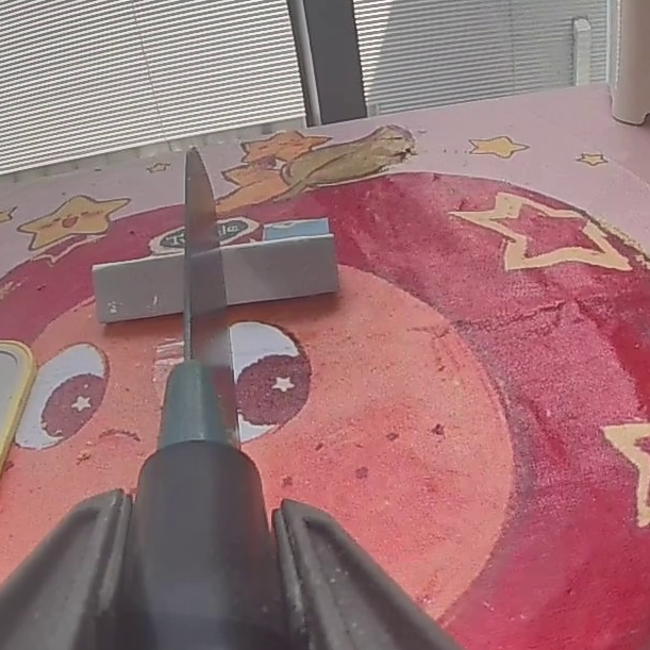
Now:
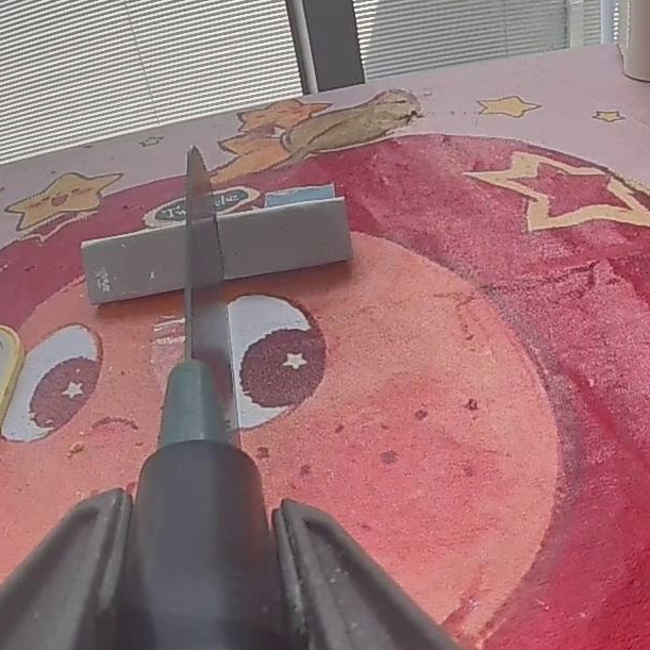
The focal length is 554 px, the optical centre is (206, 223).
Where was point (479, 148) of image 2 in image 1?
[466, 188]
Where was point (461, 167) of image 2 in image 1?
[447, 206]
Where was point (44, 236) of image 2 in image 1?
[55, 257]
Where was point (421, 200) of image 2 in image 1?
[408, 237]
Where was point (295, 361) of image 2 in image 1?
[283, 384]
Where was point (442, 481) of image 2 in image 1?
[406, 495]
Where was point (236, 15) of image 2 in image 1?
[243, 33]
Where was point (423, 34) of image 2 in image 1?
[428, 59]
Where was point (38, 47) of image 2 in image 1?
[51, 66]
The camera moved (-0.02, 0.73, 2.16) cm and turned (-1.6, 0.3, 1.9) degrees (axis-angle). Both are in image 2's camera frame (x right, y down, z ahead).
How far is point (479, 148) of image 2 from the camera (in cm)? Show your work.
Match in image 1: (466, 188)
Lens distortion: too large to triangulate
Depth ~ 29.4 cm
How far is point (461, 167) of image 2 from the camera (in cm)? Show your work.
Match in image 1: (447, 206)
Lens distortion: too large to triangulate
Depth ~ 28.0 cm
